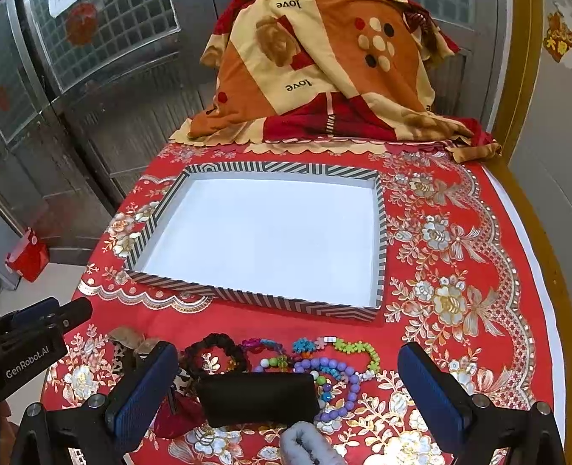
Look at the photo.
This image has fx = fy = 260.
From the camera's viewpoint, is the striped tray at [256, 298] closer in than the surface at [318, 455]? no
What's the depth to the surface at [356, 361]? roughly 24 cm
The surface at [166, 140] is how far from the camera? roughly 91 cm
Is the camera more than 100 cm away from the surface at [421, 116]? no
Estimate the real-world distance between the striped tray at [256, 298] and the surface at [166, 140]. roughly 89 cm
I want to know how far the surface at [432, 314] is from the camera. roughly 26 cm
